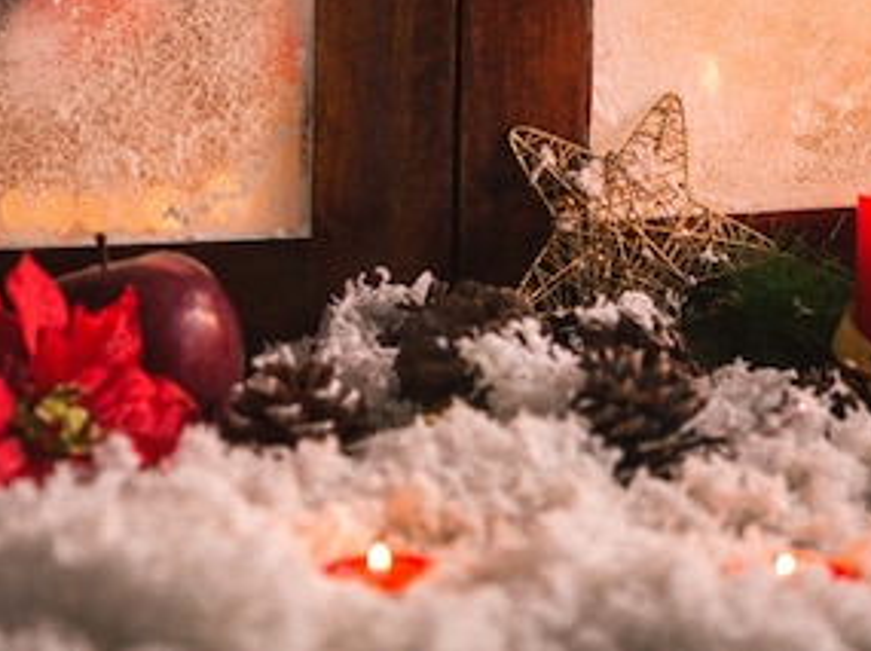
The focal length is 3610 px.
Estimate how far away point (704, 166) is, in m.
1.562
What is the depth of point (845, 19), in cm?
158.1
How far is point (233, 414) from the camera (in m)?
1.319
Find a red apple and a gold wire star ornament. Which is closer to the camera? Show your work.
Red apple: pixel (175, 319), depth ≈ 133.2 cm
Gold wire star ornament: pixel (624, 215), depth ≈ 151.0 cm
Comparison: 133.2 < 151.0
Answer: red apple
